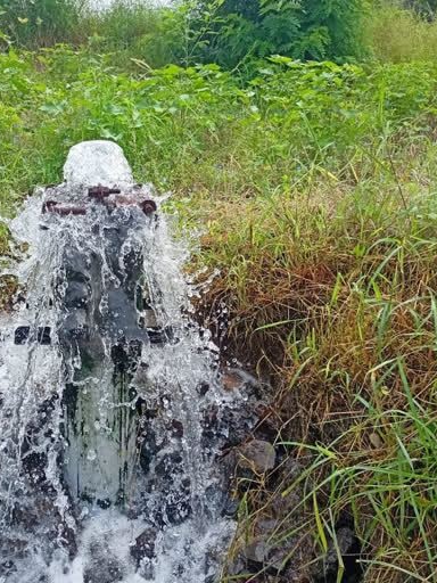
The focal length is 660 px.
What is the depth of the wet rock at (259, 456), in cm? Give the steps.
Opposite edges: (237, 456), (276, 456)
True span: about 13.9 cm
Apparent span = 276 - 237 = 39 px
Distance from the camera = focal length * true span / apparent span = 660 * 13.9 / 39 = 235.2 cm
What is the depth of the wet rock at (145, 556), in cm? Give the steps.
Opposite edges: (150, 527), (144, 578)
True span: about 17.8 cm
Apparent span = sqrt((150 - 144)^2 + (578 - 527)^2) = 51 px
Distance from the camera = focal length * true span / apparent span = 660 * 17.8 / 51 = 230.4 cm
